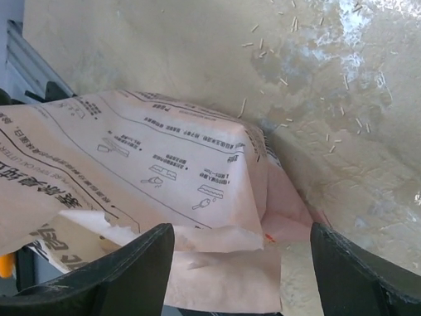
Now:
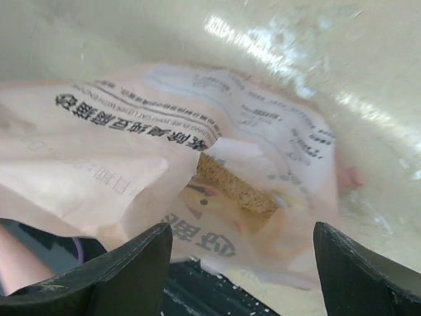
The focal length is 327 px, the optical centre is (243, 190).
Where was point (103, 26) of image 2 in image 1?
out of view
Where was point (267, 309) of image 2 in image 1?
out of view
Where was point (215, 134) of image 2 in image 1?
moved
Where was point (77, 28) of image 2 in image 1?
out of view
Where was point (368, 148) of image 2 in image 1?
out of view
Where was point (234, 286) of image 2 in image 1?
hidden
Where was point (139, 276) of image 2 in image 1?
on the gripper
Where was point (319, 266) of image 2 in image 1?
on the gripper
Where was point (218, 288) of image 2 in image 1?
hidden
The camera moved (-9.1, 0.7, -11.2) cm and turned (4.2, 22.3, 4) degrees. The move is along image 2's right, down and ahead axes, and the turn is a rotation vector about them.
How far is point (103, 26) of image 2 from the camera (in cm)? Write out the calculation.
Same point in image 1: out of view, so can't triangulate
Depth ≈ 41.6 cm
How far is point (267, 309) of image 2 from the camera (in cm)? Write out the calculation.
Same point in image 1: out of view, so can't triangulate
Depth ≈ 39.9 cm
